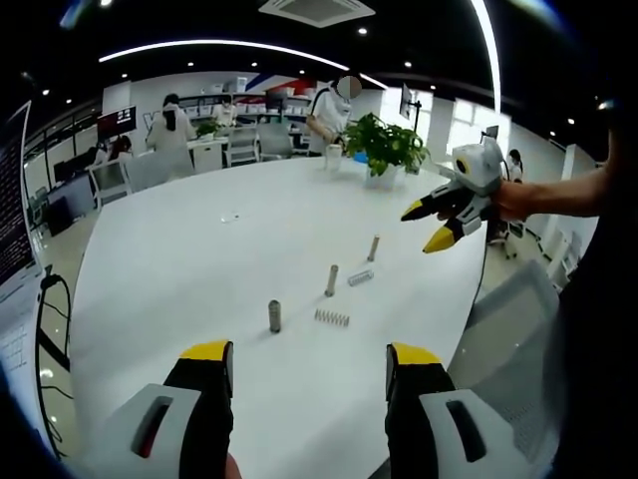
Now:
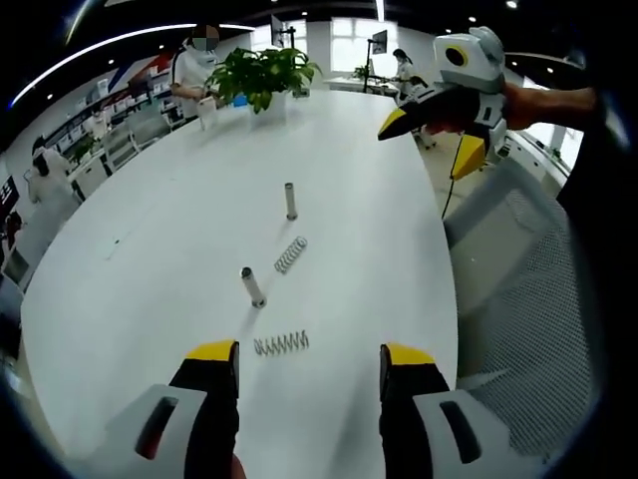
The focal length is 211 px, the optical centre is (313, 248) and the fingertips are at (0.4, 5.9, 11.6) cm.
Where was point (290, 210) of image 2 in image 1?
[371, 254]
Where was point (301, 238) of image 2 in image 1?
[371, 272]
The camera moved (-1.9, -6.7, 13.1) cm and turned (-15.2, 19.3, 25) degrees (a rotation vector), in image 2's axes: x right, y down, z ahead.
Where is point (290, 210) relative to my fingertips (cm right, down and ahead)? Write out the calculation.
Same point in image 1: (371, 254)
Lens distortion: small
Corrected for the turn = (371, 254) rotated by (15.2, -19.3, -25) degrees = (286, 189)
Disparity in y = 189 - 210 = -21 px
Pixels from centre = 189 - 248 = -59 px
Depth = (focal length * move down - pixels from centre * move ahead) / disparity = (211 * (-6.7) - (-59) * 13.1) / (-21) = (-1413.7 - (-772.9)) / (-21) = -640.8 / (-21) = 30.5 cm
Right of the camera ≈ -3.3 cm
Down from the camera ≈ -5.7 cm
From the fingertips = (right, down, depth) - fingertips = (-3.3, -5.7, 30.5) - (0.4, 5.9, 11.6) = (-3.7, -11.6, 18.9) cm
Between the fingers? no
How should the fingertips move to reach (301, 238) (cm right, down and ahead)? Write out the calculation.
Same point in image 1: (371, 272)
Lens distortion: small
Corrected for the turn = (371, 272) rotated by (15.2, -19.3, -25) degrees = (293, 206)
Disparity in y = 206 - 238 = -32 px
Pixels from centre = 206 - 248 = -42 px
Depth = (focal length * move down - pixels from centre * move ahead) / disparity = (211 * (-6.7) - (-42) * 13.1) / (-32) = (-1413.7 - (-550.2)) / (-32) = -863.5 / (-32) = 27.0 cm
Right of the camera = (x - centre x) * depth / focal length = (301 - 313) * 27.0 / 211 = -1.5 cm
Down from the camera = (y - centre y) * depth / focal length = (238 - 248) * 27.0 / 211 = -1.3 cm
From the fingertips = (right, down, depth) - fingertips = (-1.5, -1.3, 27.0) - (0.4, 5.9, 11.6) = (-1.9, -7.2, 15.4) cm
Between the fingers? no
